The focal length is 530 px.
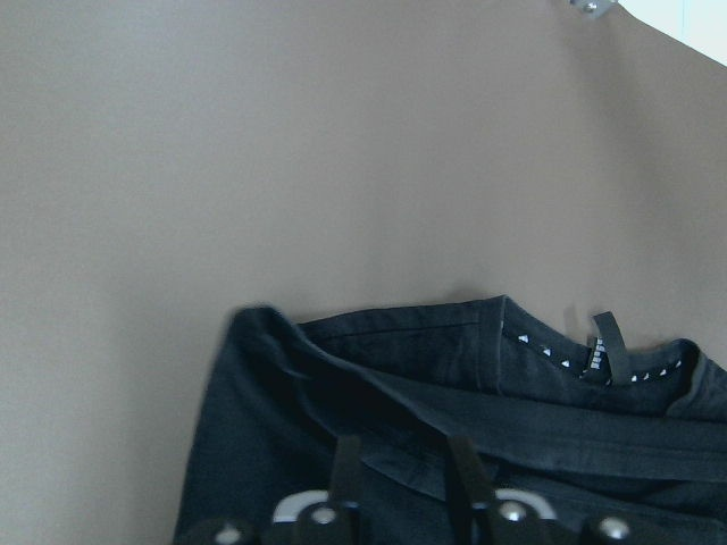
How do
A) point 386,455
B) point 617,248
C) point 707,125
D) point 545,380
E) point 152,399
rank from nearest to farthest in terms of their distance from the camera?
1. point 152,399
2. point 386,455
3. point 545,380
4. point 617,248
5. point 707,125

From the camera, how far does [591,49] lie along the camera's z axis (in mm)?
452

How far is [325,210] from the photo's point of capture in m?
0.325

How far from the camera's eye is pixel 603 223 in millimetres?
413

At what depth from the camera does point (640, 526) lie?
0.106 meters

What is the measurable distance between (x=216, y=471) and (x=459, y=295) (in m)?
0.181

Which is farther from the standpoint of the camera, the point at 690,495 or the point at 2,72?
the point at 690,495

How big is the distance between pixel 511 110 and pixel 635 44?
0.167m

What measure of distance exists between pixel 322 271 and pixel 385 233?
0.050 meters

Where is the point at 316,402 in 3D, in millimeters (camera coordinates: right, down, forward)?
(-27, 71, 296)

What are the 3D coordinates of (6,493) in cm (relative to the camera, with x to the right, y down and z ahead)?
(-16.3, 9.9, 23.9)

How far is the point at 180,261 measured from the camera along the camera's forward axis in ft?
0.939

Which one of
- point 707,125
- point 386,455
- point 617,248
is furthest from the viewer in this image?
point 707,125

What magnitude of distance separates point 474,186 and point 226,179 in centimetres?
17.1

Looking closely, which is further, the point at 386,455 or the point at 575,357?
the point at 575,357

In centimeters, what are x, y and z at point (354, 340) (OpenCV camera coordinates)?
(-0.5, 3.8, 31.4)

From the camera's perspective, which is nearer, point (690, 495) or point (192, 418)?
point (192, 418)

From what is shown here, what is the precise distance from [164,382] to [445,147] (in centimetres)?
23.9

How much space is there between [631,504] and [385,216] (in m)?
0.262

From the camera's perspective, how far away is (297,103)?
0.340 m

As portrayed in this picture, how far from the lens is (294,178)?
322 millimetres

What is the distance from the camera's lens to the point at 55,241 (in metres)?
0.267

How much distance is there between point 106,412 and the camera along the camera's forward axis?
260 millimetres
